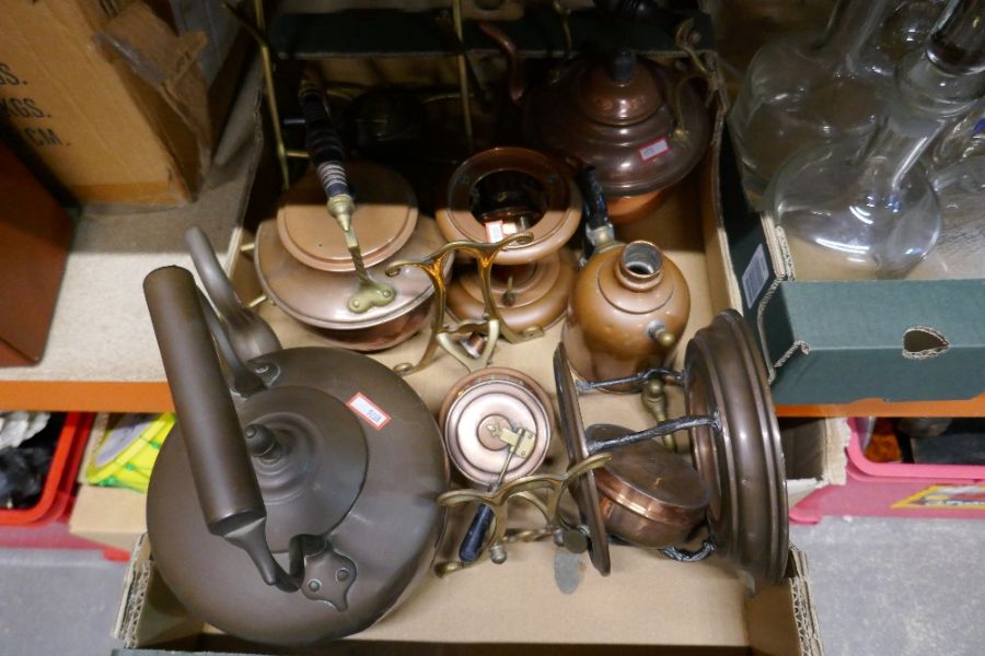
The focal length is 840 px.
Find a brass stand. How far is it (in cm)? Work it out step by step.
Location: (531, 498)
Opposite edges: (435, 565), (610, 456)
Size in the image = √((610 - 435)² + (565 - 456)²) = 206 px
Physical size ≈ 16.1 cm
Depth = focal length · physical size / size in the image = 840 · 16.1 / 206 = 65.7 cm
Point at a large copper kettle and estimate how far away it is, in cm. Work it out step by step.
Location: (286, 477)
Opposite edges: (171, 267), (368, 624)
Size in the image = √((368 - 171)² + (624 - 267)²) = 408 px
Physical size ≈ 29.5 cm
Depth = focal length · physical size / size in the image = 840 · 29.5 / 408 = 60.7 cm
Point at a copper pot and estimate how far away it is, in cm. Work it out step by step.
Location: (615, 123)
Opposite edges: (482, 26), (696, 164)
Size in the image = √((696 - 482)² + (164 - 26)²) = 255 px
Physical size ≈ 24.4 cm
Depth = focal length · physical size / size in the image = 840 · 24.4 / 255 = 80.4 cm
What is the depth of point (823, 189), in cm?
78.3
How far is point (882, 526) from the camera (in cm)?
108.2
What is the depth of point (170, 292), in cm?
44.3
